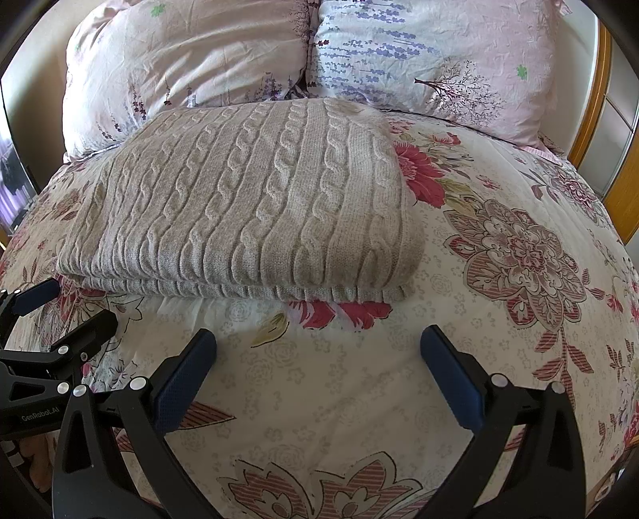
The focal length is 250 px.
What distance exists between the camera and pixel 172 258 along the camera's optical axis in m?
0.099

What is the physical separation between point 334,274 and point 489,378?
0.238 ft

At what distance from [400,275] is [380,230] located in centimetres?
2.1

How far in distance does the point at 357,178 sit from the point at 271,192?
0.041 m

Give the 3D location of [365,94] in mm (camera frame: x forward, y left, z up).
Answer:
(268, -62, 218)

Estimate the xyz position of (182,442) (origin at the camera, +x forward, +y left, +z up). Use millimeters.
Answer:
(76, 62, -83)

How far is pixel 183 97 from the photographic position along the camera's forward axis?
230 millimetres

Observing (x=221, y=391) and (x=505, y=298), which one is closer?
(x=221, y=391)

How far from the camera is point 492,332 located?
0.106 metres

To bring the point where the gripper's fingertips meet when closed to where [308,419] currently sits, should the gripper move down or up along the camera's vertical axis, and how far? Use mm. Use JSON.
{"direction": "down", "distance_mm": 30}

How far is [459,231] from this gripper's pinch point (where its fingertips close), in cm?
11.5

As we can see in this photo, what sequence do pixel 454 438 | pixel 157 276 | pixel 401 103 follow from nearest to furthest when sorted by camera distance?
pixel 454 438 < pixel 157 276 < pixel 401 103

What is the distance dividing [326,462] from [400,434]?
0.108ft

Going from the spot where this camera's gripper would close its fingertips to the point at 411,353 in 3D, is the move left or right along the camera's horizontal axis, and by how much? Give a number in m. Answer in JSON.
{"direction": "right", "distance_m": 0.043}

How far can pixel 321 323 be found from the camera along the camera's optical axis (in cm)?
11.5

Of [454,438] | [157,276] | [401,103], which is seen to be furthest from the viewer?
[401,103]

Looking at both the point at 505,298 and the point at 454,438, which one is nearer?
the point at 454,438

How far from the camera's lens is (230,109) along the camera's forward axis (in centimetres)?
16.8

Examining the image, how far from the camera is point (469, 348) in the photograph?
103mm

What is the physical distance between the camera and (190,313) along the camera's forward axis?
0.117 metres

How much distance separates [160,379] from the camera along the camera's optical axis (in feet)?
0.213

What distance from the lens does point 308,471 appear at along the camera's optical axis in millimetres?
73

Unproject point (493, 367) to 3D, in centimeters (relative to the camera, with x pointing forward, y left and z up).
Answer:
(9.4, -9.0, -5.5)

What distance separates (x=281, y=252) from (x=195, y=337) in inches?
2.09

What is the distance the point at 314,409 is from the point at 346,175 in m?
0.108

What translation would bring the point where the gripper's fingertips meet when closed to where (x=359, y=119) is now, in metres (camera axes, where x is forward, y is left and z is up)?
(0.014, -0.026, 0.129)
